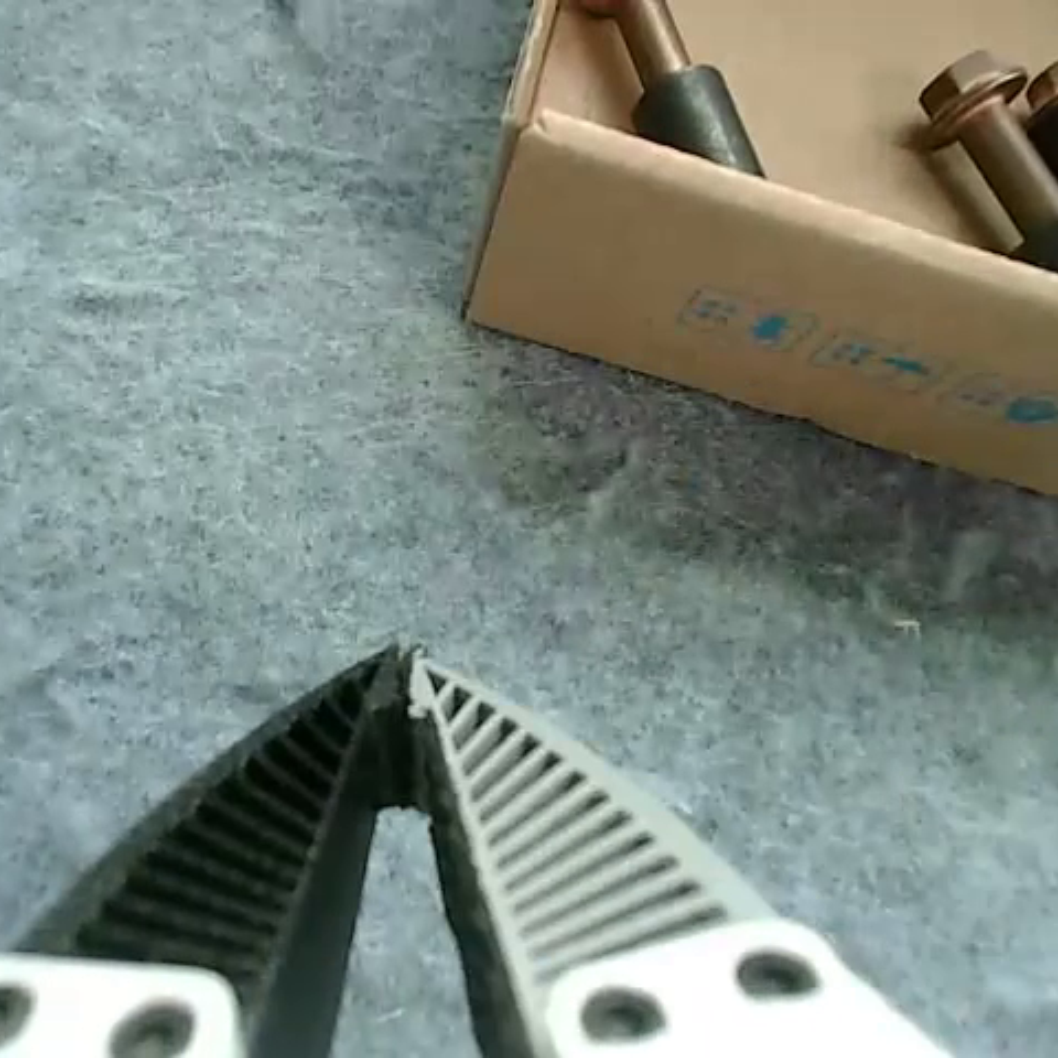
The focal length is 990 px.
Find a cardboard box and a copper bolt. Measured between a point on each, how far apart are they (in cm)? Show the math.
Cardboard box: pixel (827, 292), depth: about 14.3 cm
Copper bolt: pixel (970, 98), depth: about 19.0 cm
Difference in the image plane: about 6.6 cm
Depth difference = 19.0 - 14.3 = 4.7 cm
Total distance = sqrt(difference in the image plane^2 + depth difference^2) = sqrt(6.6^2 + 4.7^2) = 8.1 cm
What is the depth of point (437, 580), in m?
0.164
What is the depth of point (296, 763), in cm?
10.8
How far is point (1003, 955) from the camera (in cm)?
15.6
